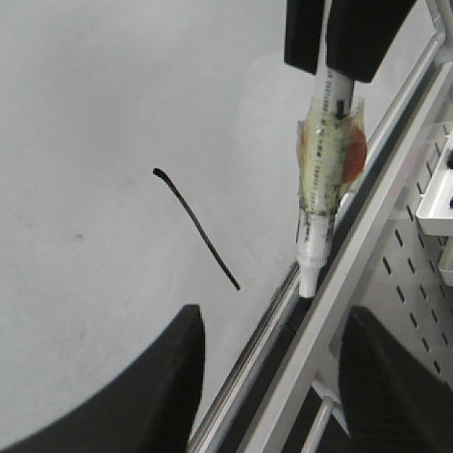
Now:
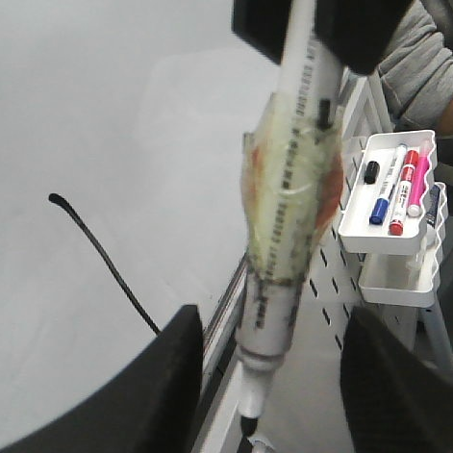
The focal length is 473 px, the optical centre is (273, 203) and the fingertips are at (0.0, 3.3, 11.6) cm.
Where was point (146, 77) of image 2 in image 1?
[237, 75]
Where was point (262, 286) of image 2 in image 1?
[307, 216]
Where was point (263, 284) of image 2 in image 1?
[308, 215]
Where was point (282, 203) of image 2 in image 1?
[317, 165]
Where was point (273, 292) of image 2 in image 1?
[314, 219]
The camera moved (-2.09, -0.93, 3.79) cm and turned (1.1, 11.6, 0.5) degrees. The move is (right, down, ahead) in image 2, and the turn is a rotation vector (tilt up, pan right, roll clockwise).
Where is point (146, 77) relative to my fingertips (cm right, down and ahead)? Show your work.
Same point in image 1: (237, 75)
Lens distortion: small
Without the rotation = (237, 75) rotated by (-1.1, -11.6, -0.5) degrees = (137, 81)
Parallax in x = 137 − 146 = -9 px, too small to triangulate
Depth ≈ 26.2 cm
Right of the camera = (x − centre x) × depth ÷ focal length = (146 − 273) × 26.2 ÷ 473 = -7.0 cm
Down from the camera = (y − centre y) × depth ÷ focal length = (77 − 203) × 26.2 ÷ 473 = -7.0 cm
From the fingertips = (right, down, depth) − fingertips = (-7.0, -7.0, 26.2) − (0.0, 3.3, 11.6) = (-7.0, -10.3, 14.6) cm
Between the fingers? no
